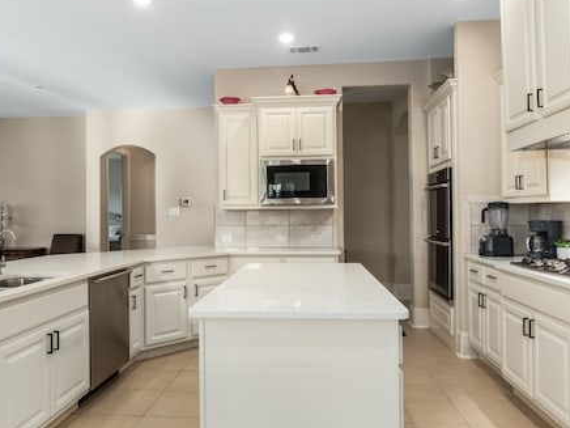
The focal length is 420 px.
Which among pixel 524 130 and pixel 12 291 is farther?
pixel 524 130

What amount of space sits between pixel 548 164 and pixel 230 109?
285cm

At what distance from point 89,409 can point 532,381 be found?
266 centimetres

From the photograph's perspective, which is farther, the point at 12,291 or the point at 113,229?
the point at 113,229

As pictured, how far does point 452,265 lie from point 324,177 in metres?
1.39

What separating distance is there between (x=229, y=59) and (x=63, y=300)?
9.75 ft

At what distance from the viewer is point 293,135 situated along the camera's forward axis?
13.7 feet

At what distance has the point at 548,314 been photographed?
7.32 ft

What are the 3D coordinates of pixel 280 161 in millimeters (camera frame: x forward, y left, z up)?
(4138, 46, 510)

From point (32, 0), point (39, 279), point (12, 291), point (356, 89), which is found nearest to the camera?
point (12, 291)

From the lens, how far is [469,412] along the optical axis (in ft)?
8.43

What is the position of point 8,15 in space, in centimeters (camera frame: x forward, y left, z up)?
(336, 220, 158)

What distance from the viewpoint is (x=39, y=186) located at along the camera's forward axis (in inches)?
267

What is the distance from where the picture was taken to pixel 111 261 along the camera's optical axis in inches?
132

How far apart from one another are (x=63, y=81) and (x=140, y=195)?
11.3ft

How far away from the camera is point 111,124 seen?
251 inches

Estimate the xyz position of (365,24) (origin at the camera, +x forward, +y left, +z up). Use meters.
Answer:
(3.64, -0.69, 1.62)

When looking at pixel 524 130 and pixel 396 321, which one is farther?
pixel 524 130

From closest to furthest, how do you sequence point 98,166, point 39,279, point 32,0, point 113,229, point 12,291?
point 12,291, point 39,279, point 32,0, point 98,166, point 113,229

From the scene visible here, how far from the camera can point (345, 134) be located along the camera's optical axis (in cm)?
610

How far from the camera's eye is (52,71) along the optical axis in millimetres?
4643

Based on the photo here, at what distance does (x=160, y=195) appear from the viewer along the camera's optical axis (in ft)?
20.9

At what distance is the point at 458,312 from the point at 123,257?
292 cm
